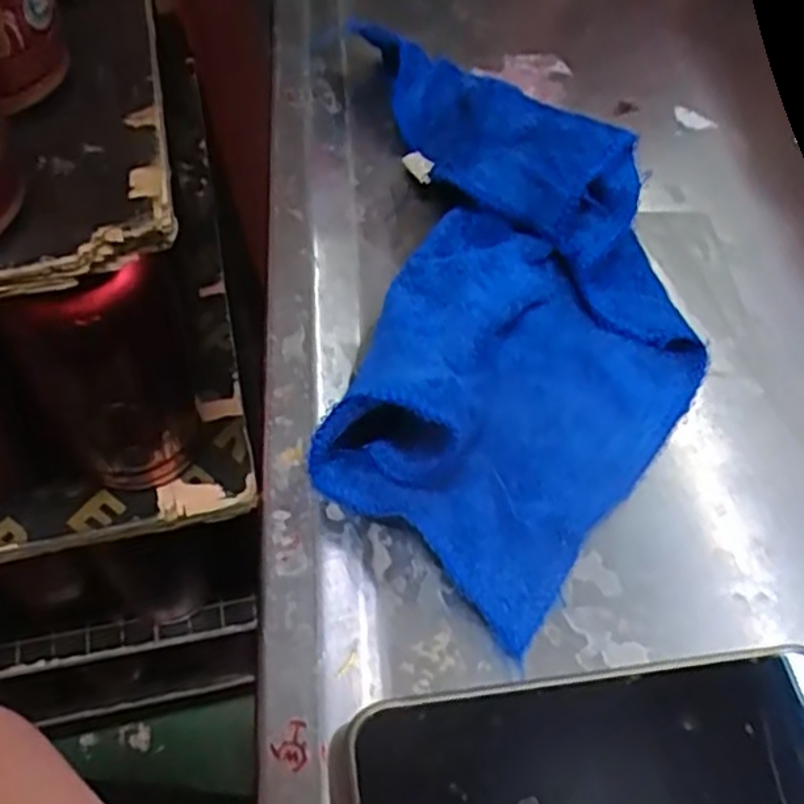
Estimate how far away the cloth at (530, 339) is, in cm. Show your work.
Edge pixels: (563, 108), (506, 654)
True size ≈ 22.9 cm
Size in the image = √((563 - 506)² + (654 - 108)²) = 549 px
Focal length ≈ 800 px
Distance = focal length · true size / size in the image = 800 · 22.9 / 549 = 33.4 cm
